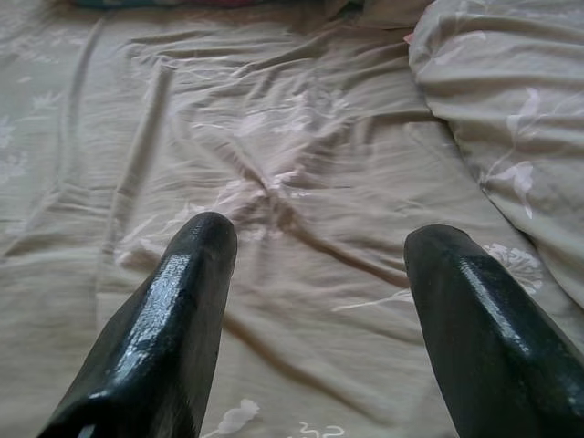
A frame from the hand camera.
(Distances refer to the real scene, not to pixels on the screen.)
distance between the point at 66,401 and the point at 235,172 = 0.381 m
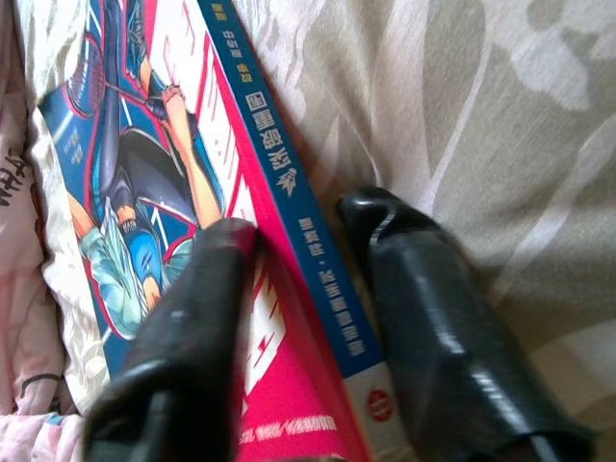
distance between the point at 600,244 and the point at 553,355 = 0.023 m
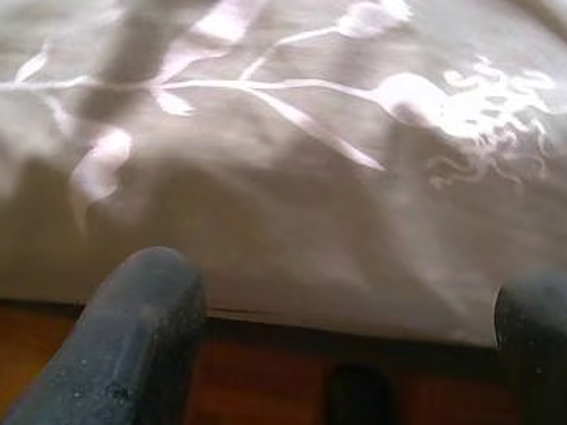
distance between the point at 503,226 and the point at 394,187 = 0.044 m
